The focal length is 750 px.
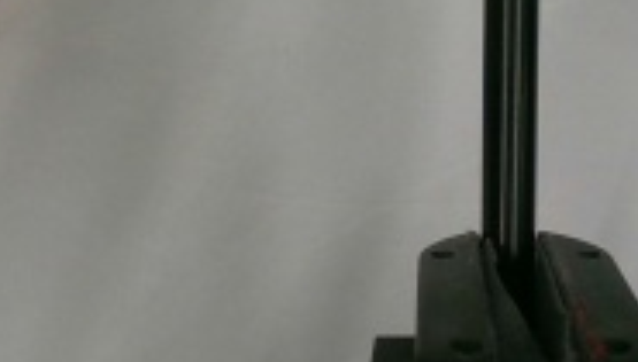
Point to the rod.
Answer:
(512,39)

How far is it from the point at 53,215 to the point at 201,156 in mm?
34

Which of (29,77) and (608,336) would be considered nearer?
(608,336)

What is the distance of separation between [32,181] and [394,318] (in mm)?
82

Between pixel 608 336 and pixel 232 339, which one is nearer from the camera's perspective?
pixel 608 336

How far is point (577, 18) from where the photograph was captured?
0.501ft

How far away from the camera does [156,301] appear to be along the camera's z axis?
0.163m

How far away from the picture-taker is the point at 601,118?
151 millimetres

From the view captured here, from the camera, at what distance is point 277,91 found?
0.162m

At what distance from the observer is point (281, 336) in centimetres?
15.8

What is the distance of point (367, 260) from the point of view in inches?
6.16

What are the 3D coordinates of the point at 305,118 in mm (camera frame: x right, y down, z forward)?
(-2, -13, 160)

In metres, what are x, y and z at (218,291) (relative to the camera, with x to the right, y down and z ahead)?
(-0.021, 0.024, 0.161)

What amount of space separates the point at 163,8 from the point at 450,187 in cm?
7.1

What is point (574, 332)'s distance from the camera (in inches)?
3.00

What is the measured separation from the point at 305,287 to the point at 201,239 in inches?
0.95

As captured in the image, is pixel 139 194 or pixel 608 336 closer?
pixel 608 336

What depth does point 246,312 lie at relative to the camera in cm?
16.0
